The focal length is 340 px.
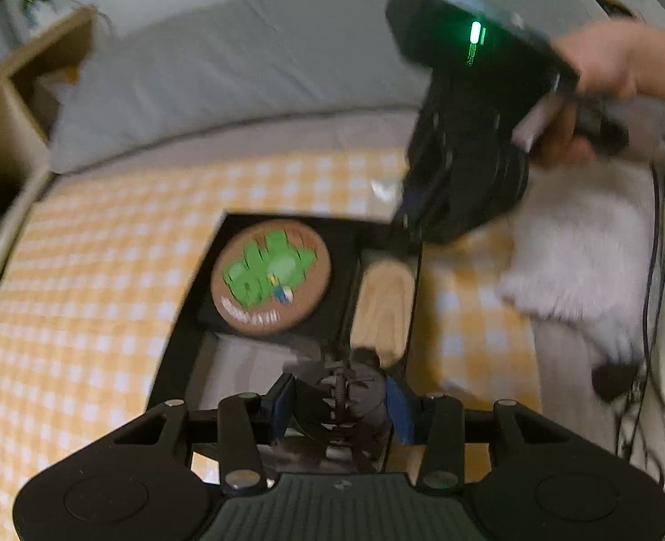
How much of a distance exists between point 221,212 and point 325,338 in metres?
0.225

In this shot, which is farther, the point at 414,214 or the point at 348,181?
the point at 348,181

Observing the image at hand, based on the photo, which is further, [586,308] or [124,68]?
[124,68]

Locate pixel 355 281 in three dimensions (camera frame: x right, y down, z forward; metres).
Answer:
(0.019, 0.009, 0.275)

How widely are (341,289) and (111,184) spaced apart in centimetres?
45.0

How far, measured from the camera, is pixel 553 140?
0.441ft

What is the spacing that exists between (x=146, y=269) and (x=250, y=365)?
0.596 ft

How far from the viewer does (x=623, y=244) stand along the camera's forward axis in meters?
0.186

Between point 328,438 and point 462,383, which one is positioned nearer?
point 328,438

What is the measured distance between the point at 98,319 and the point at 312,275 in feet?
0.886

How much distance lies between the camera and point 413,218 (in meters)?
0.218

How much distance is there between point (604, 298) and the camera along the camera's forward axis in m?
0.189

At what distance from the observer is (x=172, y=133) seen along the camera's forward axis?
0.470m

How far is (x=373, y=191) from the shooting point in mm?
355

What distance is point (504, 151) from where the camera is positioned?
0.128m

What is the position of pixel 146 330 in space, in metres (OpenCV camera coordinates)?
(-0.192, 0.058, 0.304)

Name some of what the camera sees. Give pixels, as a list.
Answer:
- wooden shelf (28,88)

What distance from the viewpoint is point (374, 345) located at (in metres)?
0.243
